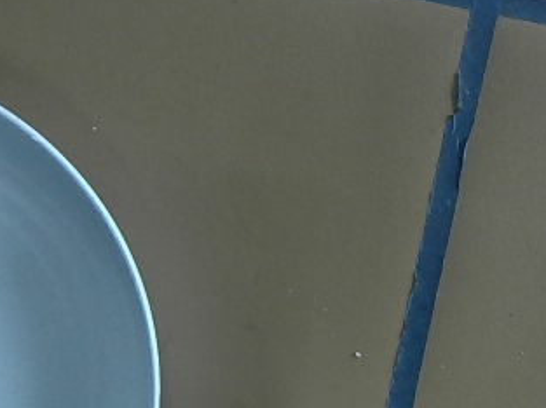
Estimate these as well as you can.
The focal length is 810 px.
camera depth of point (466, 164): 29.8 cm.
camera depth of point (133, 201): 31.3 cm.
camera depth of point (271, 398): 30.7 cm.
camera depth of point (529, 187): 29.5 cm.
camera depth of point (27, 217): 30.7 cm.
